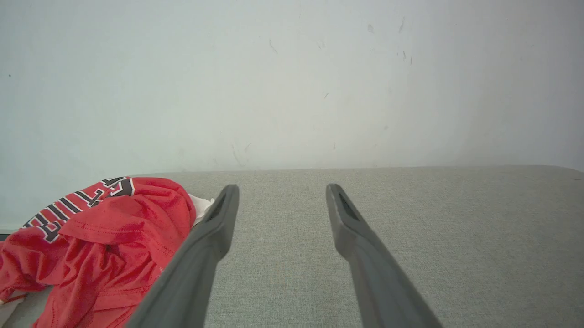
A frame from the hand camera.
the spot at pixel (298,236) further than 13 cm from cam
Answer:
yes
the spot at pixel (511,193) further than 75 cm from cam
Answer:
no
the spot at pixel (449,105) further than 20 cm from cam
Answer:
yes
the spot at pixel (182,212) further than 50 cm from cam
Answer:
no
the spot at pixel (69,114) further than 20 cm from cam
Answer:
yes
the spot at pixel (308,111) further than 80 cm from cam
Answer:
no
